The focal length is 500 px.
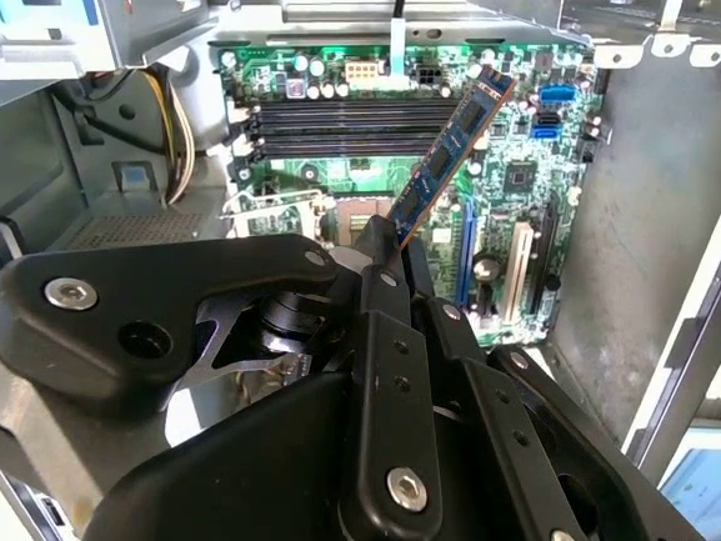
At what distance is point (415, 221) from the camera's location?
0.146 metres

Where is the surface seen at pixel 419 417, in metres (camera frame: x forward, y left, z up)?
(0.076, -0.009, -0.023)

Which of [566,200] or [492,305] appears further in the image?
[492,305]

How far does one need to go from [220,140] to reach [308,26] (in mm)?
92

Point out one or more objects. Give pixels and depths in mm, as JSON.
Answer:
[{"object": "ram", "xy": [452, 154], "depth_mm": 142}]

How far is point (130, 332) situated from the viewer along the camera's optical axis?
74 millimetres

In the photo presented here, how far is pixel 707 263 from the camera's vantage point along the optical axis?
21.1 cm

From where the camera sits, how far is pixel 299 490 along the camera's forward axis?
0.064 m

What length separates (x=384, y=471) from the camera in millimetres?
64

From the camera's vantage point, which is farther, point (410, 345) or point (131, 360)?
point (410, 345)

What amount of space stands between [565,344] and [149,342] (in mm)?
385

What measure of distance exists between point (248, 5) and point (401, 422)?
0.284 meters

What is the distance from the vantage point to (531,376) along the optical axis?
11.1 centimetres

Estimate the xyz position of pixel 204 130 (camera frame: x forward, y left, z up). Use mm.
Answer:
(324, 102, 92)

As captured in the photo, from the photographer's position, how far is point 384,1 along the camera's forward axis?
0.963 feet

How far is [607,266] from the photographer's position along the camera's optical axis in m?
0.330

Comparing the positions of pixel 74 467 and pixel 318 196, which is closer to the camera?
pixel 74 467

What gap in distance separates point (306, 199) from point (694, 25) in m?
0.231
